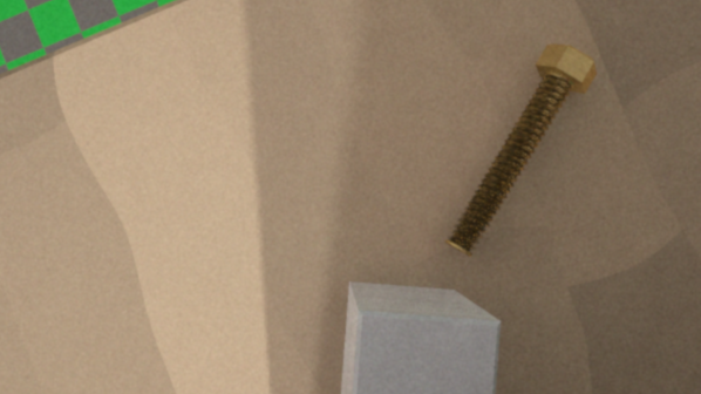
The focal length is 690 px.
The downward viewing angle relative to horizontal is 88 deg.
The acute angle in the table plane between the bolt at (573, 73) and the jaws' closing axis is 59 deg.
